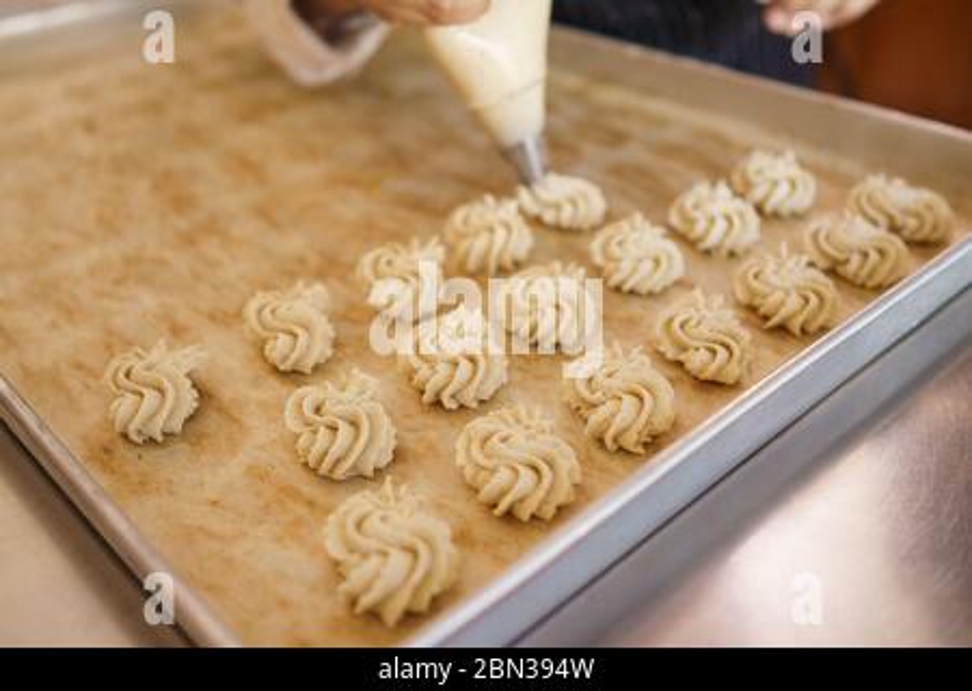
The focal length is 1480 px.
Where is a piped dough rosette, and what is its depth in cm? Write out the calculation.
Location: (389, 553)
Opposite edges: (348, 499), (430, 605)
Size in the image = sqrt((430 - 348)^2 + (605 - 499)^2) = 134 px
Physical size: about 4.6 cm
Depth = focal length * physical size / size in the image = 1480 * 4.6 / 134 = 50.8 cm
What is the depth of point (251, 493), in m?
0.550
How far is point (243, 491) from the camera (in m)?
0.551
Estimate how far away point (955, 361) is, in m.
0.597
